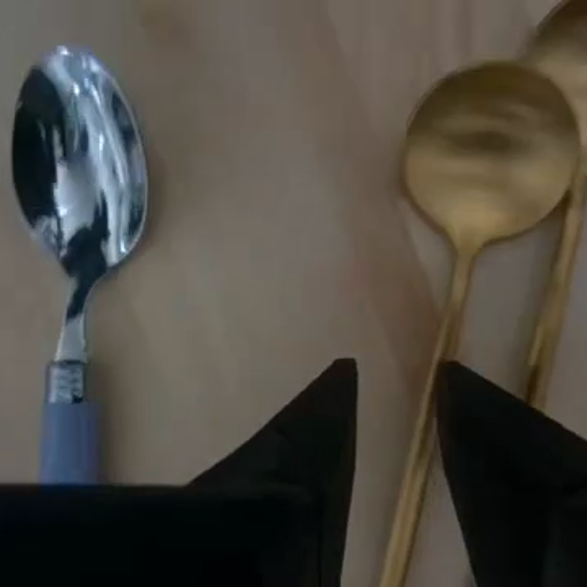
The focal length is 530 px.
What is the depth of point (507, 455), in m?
0.071
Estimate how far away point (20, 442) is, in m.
0.140
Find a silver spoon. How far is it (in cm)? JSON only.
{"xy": [80, 165], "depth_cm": 12.6}
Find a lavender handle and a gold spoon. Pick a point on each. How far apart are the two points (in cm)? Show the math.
Lavender handle: at (69, 465), depth: about 13.4 cm
Gold spoon: at (493, 131), depth: about 12.8 cm
Gap across the image: about 13.6 cm
Depth gap = 13.4 - 12.8 = 0.6 cm
Distance = sqrt(gap across the image^2 + depth gap^2) = sqrt(13.6^2 + 0.6^2) = 13.6 cm
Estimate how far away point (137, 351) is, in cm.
13.8
